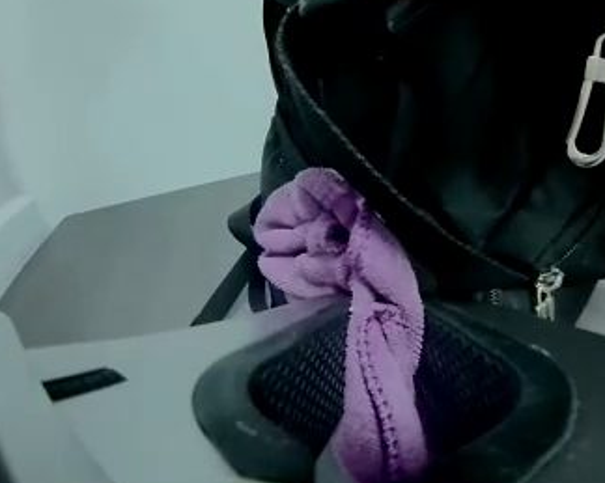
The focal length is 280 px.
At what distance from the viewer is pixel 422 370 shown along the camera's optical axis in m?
0.10

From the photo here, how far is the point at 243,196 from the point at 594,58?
22.95 inches

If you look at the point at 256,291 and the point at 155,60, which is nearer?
the point at 256,291

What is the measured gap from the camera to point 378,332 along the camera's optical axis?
9.8 cm

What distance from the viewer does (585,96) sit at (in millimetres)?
51

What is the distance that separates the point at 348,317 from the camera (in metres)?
0.10

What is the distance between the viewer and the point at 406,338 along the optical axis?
0.10 meters

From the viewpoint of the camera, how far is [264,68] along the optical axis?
570 millimetres

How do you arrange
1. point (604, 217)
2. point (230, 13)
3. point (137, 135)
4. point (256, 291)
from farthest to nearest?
point (137, 135), point (230, 13), point (256, 291), point (604, 217)

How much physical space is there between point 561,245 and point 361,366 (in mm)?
91

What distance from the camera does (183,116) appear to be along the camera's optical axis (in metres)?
0.59

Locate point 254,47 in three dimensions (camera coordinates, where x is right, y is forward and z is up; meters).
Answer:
(-0.130, 0.541, 0.412)

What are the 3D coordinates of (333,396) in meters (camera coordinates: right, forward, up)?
(0.008, 0.099, -0.054)

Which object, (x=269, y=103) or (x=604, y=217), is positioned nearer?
(x=604, y=217)

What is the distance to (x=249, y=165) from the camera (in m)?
0.69

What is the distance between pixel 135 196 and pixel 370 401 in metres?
0.71

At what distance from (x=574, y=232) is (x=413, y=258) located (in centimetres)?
7.0

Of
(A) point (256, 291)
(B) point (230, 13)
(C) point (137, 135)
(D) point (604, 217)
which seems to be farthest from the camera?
(C) point (137, 135)

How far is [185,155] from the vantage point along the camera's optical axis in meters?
0.64

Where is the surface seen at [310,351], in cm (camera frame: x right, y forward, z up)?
(0.2, 8.7, -3.3)

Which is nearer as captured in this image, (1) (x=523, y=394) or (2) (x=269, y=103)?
(1) (x=523, y=394)

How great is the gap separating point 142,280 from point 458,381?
0.42 m

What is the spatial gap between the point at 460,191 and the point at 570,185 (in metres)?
0.05
